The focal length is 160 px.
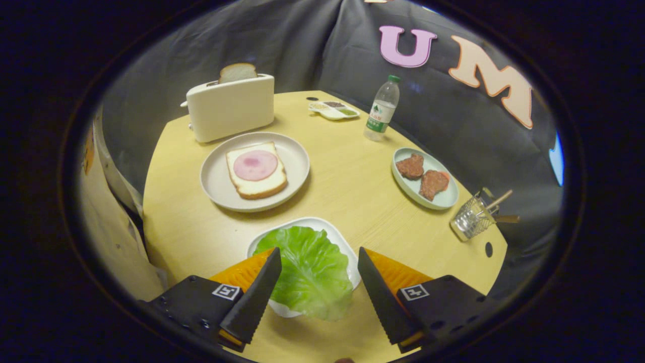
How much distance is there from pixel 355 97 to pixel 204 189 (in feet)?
2.540

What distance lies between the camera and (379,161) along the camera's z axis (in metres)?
0.399

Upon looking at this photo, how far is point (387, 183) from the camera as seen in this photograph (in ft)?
1.164

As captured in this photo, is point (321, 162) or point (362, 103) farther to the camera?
point (362, 103)

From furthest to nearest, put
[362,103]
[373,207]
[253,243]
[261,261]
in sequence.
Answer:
[362,103], [373,207], [253,243], [261,261]

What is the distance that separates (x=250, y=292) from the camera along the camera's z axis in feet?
0.225

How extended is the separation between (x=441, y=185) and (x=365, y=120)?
36.7 centimetres

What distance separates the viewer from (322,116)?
20.16 inches

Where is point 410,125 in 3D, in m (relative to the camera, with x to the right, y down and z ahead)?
(0.336, -0.290, 0.560)

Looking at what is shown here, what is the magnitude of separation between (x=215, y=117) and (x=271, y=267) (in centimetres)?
37.5

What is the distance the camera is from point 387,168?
386 mm

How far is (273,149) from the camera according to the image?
1.043ft

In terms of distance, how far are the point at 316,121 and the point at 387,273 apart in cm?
50.6

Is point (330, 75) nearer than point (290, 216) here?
No

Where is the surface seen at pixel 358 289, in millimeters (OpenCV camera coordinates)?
(47, 177, 204)

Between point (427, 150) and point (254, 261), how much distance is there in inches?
26.53

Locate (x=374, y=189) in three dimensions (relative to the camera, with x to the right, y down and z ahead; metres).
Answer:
(0.101, 0.003, 0.339)

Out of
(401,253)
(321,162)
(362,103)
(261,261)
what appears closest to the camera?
(261,261)

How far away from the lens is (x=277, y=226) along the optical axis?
237 mm

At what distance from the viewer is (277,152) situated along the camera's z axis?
1.101 feet

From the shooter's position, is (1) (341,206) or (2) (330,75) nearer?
(1) (341,206)

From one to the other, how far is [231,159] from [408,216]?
15.00 inches

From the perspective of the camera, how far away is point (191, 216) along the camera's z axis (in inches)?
8.54
